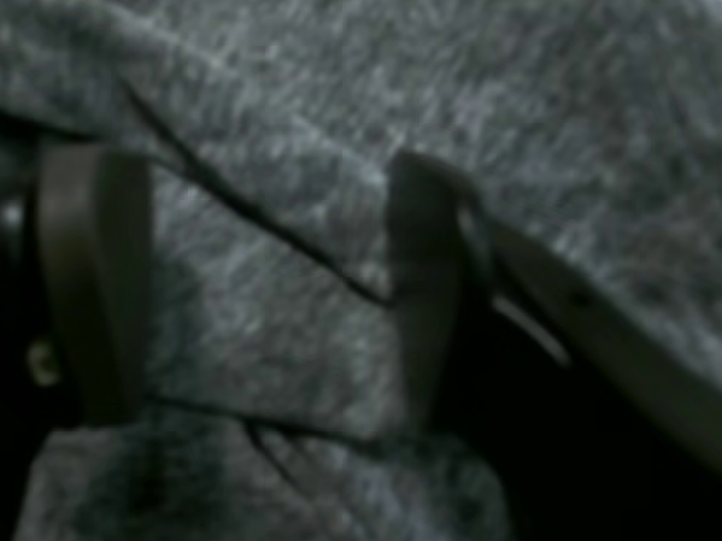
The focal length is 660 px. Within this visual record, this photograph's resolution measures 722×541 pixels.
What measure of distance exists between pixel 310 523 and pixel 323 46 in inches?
3.33

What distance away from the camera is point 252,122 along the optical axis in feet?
0.38

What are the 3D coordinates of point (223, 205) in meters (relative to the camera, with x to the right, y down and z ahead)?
(-0.026, -0.012, 0.120)

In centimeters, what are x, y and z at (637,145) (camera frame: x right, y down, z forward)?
(4.5, -2.1, 11.7)

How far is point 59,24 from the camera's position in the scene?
100 mm

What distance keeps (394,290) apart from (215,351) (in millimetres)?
30

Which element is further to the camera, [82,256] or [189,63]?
[189,63]

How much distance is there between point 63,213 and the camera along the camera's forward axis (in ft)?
0.24

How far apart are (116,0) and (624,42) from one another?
0.307 ft

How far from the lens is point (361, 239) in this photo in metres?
0.11

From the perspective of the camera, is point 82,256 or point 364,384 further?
point 364,384

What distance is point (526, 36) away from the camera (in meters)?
0.12

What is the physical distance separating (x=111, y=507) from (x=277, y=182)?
60 mm

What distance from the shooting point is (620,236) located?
118 mm

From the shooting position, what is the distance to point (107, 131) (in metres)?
0.11

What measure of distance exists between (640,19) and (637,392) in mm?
76

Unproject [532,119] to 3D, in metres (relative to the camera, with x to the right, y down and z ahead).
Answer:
(0.029, -0.027, 0.121)

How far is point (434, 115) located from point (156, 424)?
0.07 meters

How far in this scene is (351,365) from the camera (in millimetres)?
106

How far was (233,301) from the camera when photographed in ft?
0.36
